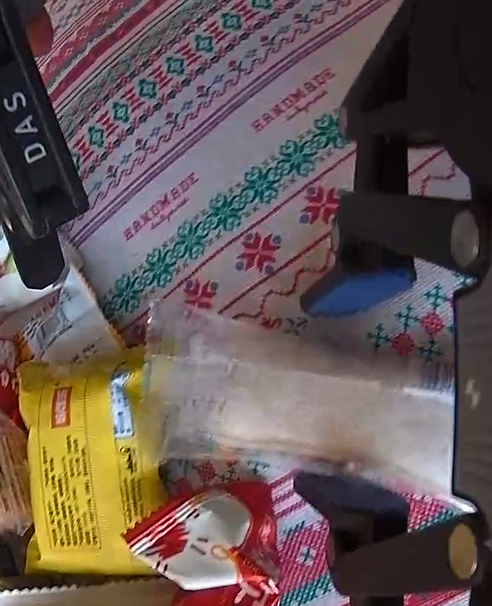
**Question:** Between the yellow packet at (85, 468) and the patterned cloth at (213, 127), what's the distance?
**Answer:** They're about 14.8 centimeters apart.

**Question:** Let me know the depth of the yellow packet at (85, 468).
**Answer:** The camera is 16.1 centimeters from the yellow packet at (85, 468).

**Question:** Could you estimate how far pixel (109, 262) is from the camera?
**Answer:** Somewhere near 22.5 centimeters.

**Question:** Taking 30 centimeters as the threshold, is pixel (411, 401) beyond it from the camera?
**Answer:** no

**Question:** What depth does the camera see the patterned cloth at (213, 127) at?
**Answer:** It's about 22.0 centimeters away.

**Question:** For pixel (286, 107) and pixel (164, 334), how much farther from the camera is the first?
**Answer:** 4.3 centimeters behind.

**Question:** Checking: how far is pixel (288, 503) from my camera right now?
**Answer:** Maybe 16.2 centimeters.

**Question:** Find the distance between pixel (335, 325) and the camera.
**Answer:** The camera is 16.8 centimeters from pixel (335, 325).

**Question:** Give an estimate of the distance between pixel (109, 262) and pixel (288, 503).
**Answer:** Approximately 12.7 centimeters.

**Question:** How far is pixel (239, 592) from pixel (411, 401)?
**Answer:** Looks like 7.2 centimeters.

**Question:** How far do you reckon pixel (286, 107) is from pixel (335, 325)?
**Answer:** About 9.4 centimeters.

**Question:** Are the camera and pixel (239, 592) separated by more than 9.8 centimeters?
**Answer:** yes

